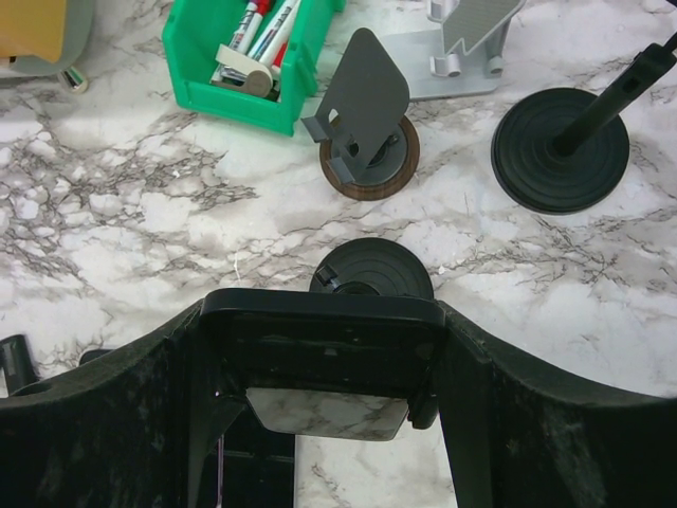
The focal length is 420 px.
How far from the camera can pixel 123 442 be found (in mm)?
78

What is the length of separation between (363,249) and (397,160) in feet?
0.285

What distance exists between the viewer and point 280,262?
396mm

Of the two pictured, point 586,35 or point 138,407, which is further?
point 586,35

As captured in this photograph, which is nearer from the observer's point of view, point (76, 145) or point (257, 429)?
point (257, 429)

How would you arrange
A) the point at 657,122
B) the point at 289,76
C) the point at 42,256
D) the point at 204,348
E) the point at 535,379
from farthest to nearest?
the point at 42,256
the point at 657,122
the point at 289,76
the point at 204,348
the point at 535,379

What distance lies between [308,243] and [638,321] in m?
0.295

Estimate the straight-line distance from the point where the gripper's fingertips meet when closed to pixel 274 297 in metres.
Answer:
0.034

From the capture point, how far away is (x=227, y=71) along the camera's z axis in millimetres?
393

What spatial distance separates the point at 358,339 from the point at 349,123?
9.12 inches

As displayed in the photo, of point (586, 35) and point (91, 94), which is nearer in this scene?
point (586, 35)

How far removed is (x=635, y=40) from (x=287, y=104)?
31.8cm

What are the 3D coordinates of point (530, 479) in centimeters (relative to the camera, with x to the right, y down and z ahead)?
(3.2, 3.7, 6.9)

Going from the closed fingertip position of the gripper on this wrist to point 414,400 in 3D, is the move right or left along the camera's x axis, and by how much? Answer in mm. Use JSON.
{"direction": "right", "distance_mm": 32}

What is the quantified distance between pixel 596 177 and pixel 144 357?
0.376 meters

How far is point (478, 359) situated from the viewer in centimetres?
9.2

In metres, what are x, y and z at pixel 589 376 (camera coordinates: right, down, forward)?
(0.212, 0.102, 0.350)

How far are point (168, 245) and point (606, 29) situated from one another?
0.460m

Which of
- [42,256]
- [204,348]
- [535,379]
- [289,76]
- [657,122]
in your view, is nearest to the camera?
[535,379]

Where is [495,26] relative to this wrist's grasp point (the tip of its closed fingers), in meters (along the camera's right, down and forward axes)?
(0.114, -0.181, 0.139)

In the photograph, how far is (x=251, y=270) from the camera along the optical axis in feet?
1.312

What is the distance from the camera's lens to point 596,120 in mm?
287

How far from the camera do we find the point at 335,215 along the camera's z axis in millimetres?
393

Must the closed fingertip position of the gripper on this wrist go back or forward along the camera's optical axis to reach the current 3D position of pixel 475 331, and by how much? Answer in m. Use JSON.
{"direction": "back", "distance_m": 0.040}

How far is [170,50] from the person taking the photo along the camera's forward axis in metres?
0.354

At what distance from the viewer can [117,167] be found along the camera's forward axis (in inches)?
16.92

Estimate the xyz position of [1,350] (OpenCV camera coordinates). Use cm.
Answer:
(-34.7, 9.6, 41.8)
